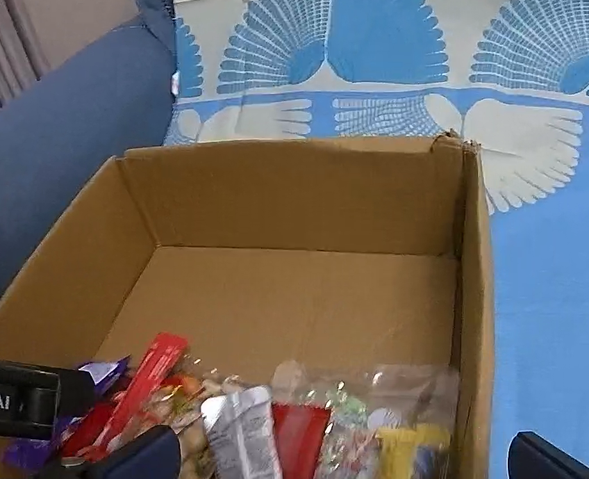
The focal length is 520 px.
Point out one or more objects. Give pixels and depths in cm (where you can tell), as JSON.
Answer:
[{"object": "silver sachet", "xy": [250, 471], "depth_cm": 24.7}, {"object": "clear candy bag", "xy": [342, 478]}, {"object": "open cardboard box", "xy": [479, 290], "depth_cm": 23.8}]

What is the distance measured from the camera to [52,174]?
0.441m

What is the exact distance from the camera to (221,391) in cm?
30.6

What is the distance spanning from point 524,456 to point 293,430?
0.172 m

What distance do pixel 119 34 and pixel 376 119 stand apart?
0.367m

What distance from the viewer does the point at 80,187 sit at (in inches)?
18.31

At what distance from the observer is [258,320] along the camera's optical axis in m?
0.367

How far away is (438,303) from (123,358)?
22.5cm

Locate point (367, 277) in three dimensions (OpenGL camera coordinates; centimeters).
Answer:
(5.4, -2.7, -37.9)

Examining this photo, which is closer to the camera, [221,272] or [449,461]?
[449,461]

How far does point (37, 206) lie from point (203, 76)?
27.5 centimetres

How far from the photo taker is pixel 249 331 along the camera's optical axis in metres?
0.361

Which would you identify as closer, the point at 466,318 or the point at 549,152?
the point at 466,318

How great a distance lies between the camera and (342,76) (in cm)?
54.5

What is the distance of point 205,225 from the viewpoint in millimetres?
425

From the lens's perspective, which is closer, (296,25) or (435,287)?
(435,287)

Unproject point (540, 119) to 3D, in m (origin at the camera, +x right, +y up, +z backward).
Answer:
(0.247, 0.131, -0.485)

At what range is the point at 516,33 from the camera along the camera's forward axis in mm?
489
